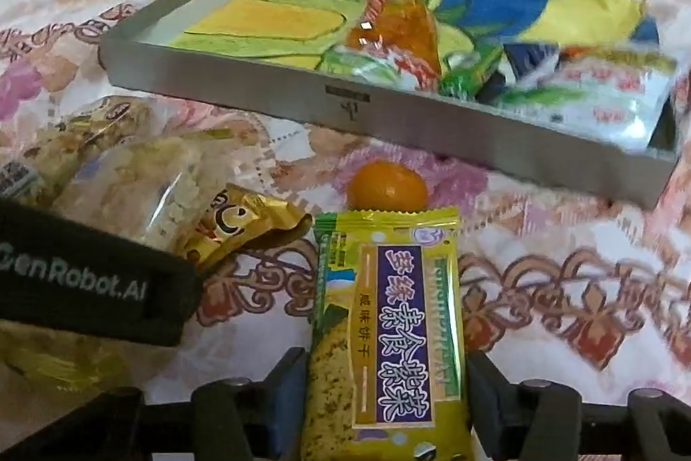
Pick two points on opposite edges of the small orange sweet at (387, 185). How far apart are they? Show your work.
True span ≈ 3.3 cm
Opposite edges: (348, 183), (427, 188)
Apparent span = √((427 − 348)² + (188 − 183)²) = 79 px
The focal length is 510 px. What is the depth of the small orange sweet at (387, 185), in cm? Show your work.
Distance = focal length × true span ÷ apparent span = 510 × 3.3 ÷ 79 = 21.3 cm
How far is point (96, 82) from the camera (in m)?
0.295
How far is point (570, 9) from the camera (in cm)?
38.7
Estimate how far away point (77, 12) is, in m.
0.362
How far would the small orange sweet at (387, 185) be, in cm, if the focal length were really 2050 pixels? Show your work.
Distance = focal length × true span ÷ apparent span = 2050 × 3.3 ÷ 79 = 85.6 cm
